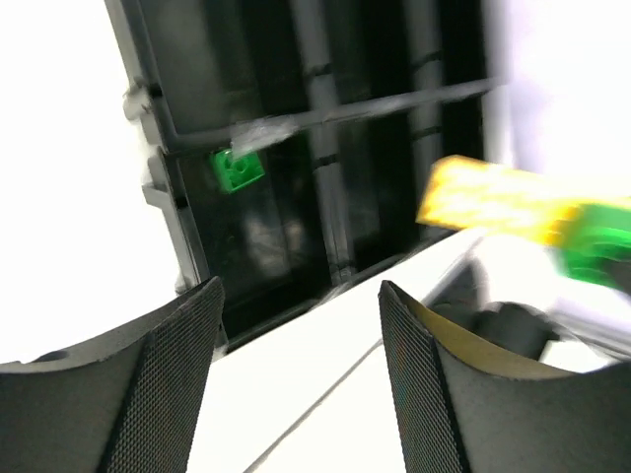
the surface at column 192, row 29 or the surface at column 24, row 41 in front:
surface at column 24, row 41
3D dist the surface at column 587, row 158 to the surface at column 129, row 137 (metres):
0.601
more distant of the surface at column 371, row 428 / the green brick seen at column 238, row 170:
surface at column 371, row 428
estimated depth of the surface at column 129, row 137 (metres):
0.287
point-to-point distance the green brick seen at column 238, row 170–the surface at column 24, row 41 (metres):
0.160
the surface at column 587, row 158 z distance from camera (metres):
0.556
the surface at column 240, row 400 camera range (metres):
0.382
